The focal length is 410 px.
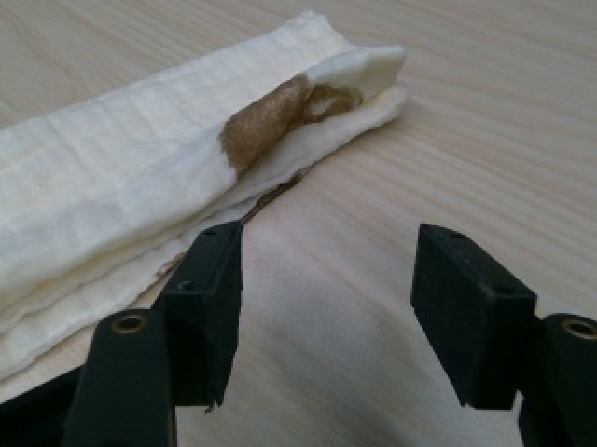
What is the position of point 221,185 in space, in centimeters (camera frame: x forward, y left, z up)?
(13.3, 2.5, 1.3)

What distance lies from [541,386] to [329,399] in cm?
6.1

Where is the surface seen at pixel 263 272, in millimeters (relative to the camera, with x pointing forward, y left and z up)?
(131, 11, -16)

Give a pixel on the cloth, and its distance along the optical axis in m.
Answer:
[81, 203], 0.133 m

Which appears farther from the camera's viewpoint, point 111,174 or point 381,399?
point 111,174

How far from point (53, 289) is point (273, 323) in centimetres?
7.0

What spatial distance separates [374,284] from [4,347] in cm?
11.3

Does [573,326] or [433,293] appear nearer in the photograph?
[573,326]

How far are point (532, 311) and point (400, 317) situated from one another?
58mm

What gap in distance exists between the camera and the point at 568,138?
0.540ft

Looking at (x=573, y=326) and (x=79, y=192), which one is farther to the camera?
(x=79, y=192)

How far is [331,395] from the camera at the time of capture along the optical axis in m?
0.111

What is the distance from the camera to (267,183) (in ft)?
0.485

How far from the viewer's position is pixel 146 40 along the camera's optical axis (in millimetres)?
198

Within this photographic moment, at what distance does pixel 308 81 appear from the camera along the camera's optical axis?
139 mm

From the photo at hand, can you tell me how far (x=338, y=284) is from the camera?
12.9 cm

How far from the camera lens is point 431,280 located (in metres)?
0.088

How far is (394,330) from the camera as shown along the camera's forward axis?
0.121 m
